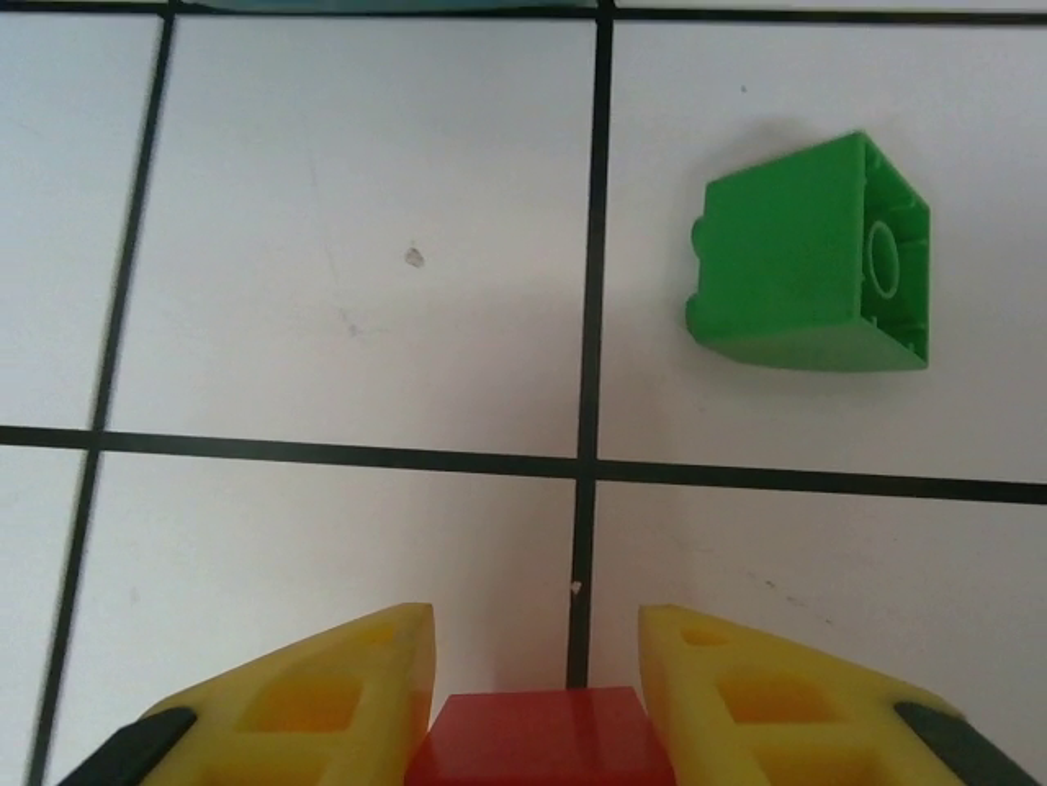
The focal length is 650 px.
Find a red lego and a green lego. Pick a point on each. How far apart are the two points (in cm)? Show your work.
Red lego: pixel (550, 737), depth: about 8.2 cm
Green lego: pixel (812, 238), depth: about 10.2 cm
Offset across the image: about 8.0 cm
Depth offset = 10.2 - 8.2 = 2.0 cm
Distance = sqrt(offset across the image^2 + depth offset^2) = sqrt(8.0^2 + 2.0^2) = 8.2 cm
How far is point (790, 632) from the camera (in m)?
0.117
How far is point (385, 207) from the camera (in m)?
0.136
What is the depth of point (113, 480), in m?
0.129
